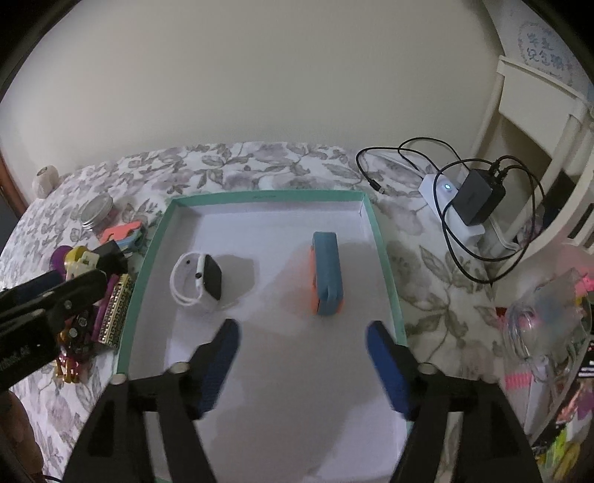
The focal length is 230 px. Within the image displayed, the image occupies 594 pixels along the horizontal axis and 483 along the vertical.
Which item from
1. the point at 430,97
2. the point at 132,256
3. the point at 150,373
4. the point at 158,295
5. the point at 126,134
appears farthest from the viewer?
the point at 126,134

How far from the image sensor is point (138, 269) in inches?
8.50

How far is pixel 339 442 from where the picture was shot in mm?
132

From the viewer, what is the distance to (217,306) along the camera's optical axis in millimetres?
194

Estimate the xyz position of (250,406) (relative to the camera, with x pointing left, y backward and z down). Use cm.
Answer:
(3.9, -14.8, 11.1)

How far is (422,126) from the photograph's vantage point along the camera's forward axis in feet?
1.09

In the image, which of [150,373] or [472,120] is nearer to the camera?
[150,373]

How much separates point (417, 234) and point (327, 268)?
0.15 metres

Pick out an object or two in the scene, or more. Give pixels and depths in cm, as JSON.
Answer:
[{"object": "tray", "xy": [382, 258], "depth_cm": 19.8}, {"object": "watch", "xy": [198, 281], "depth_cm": 17.0}]

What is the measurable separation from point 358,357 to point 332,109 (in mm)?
385

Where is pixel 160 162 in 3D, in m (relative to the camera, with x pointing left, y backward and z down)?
(0.268, -0.347, -0.190)

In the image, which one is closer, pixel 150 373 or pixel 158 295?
pixel 150 373

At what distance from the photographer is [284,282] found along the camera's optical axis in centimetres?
21.0

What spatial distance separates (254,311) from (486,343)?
24.4cm

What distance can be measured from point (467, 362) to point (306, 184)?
0.28 meters

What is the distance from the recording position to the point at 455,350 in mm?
172

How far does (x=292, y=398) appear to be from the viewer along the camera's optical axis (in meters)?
0.15

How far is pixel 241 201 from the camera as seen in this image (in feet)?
0.81
